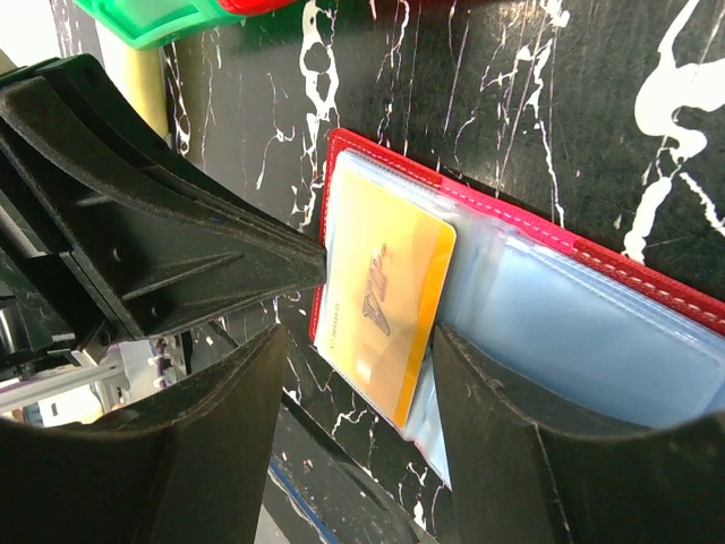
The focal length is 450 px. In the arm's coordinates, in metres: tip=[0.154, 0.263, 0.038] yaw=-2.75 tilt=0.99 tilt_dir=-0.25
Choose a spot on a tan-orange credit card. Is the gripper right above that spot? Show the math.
Tan-orange credit card: at (389, 248)
Spot straight below the gripper: (393, 322)
Gap right in the picture: about -0.003 m
Gap up in the picture: about 0.027 m
Picture right, in the arm's axes = (cos(yaw), sin(yaw)) = (cos(-2.75), sin(-2.75)) = (-0.924, -0.382)
Picture up, in the arm's axes = (-sin(yaw), cos(yaw)) = (0.382, -0.924)
Move = gap right * picture right + gap up * picture up = -0.003 * (-0.924, -0.382) + 0.027 * (0.382, -0.924) = (0.013, -0.024) m
Goal = tip + move = (0.154, 0.263) + (0.013, -0.024) = (0.167, 0.239) m
Distance to move = sqrt(0.013^2 + (-0.024)^2) = 0.027 m
Lined up (within 0.02 m)? 0.027 >= 0.02, so no
